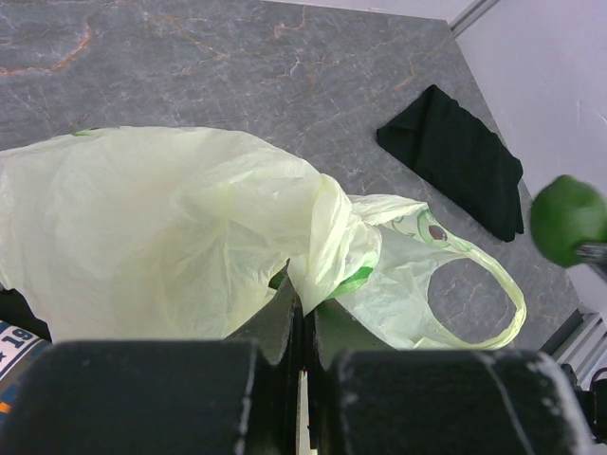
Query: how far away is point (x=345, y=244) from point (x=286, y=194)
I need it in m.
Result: 0.044 m
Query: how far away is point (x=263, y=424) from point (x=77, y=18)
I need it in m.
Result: 0.515 m
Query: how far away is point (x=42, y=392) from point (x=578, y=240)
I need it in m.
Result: 0.396 m
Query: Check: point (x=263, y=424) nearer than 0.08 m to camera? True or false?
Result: True
